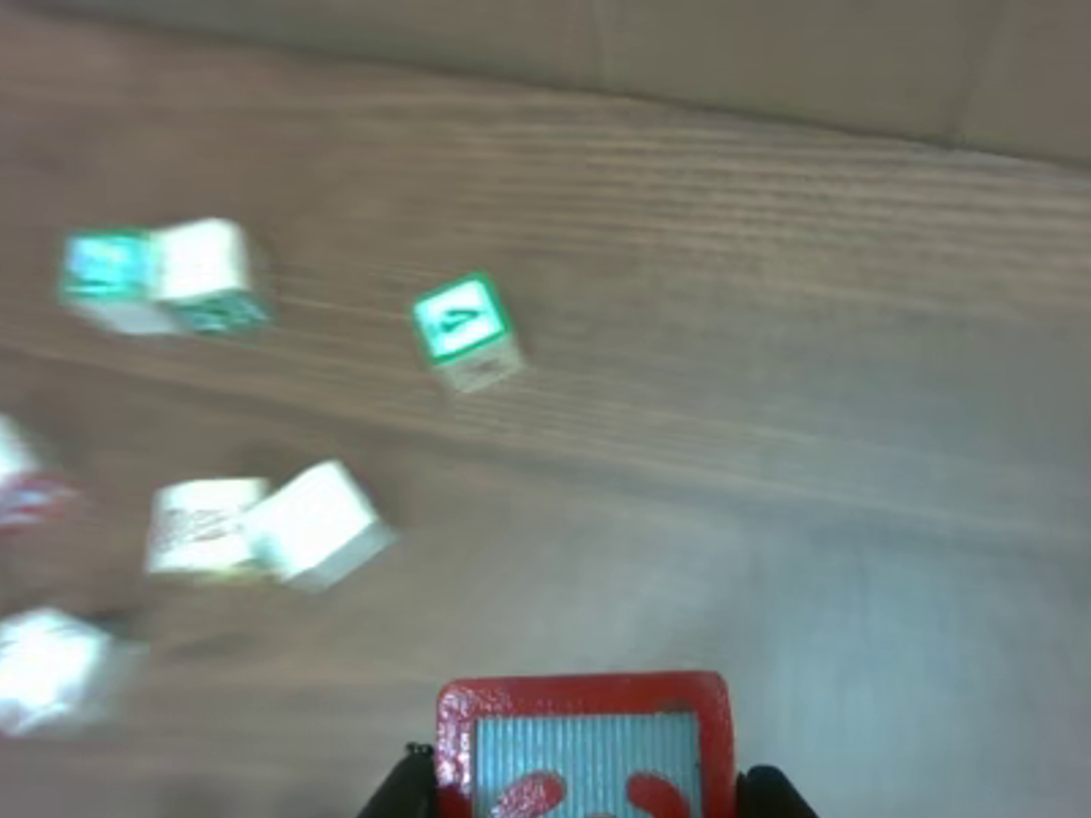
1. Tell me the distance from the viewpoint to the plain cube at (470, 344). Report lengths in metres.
0.320 metres.
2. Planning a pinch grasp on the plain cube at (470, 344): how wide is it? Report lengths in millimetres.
32 millimetres.
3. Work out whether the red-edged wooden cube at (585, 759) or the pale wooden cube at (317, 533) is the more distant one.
The pale wooden cube.
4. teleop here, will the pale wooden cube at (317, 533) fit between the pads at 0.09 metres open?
Yes.
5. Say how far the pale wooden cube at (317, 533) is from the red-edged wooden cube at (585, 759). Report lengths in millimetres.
241 millimetres.
